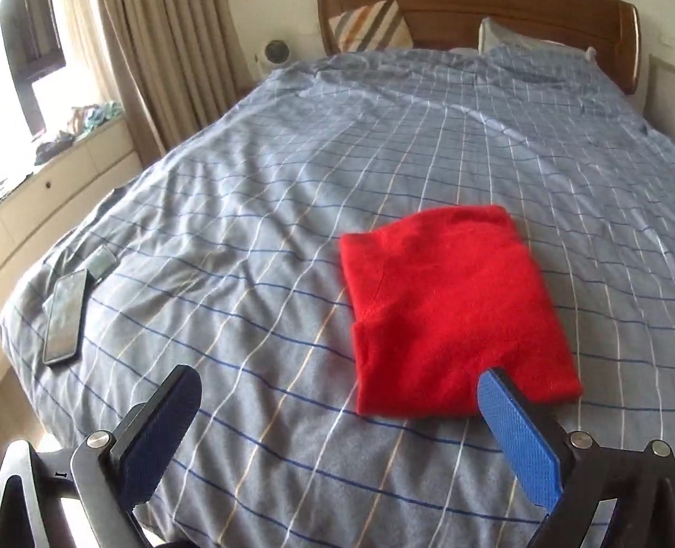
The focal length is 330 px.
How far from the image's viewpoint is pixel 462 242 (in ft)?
1.095

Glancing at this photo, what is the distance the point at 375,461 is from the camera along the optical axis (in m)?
0.211

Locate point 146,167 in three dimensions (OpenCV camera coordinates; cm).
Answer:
(-110.4, -61.6, 162.1)

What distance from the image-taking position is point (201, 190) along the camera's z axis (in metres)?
0.546

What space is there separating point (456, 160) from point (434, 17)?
4.623ft

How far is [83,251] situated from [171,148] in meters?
1.475

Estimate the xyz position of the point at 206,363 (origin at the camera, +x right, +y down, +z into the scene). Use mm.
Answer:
(-124, 85, 289)

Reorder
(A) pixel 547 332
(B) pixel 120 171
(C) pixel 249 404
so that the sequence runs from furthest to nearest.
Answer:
(B) pixel 120 171, (C) pixel 249 404, (A) pixel 547 332

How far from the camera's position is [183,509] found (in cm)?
19.7

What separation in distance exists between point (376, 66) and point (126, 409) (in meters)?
1.282

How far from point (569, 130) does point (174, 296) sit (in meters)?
0.929

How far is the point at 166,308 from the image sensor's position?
0.345m

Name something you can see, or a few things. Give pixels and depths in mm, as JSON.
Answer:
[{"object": "blue checked bedspread", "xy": [288, 196], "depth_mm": 477}, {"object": "phone", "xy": [65, 317], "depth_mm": 356}, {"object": "folded red garment", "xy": [455, 309], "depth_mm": 259}]

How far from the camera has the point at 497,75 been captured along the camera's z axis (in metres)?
0.956

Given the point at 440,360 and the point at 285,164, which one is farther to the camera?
the point at 285,164

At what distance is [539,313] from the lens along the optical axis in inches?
9.32

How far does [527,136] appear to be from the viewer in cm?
59.7

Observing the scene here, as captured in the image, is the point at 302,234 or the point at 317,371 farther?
the point at 302,234
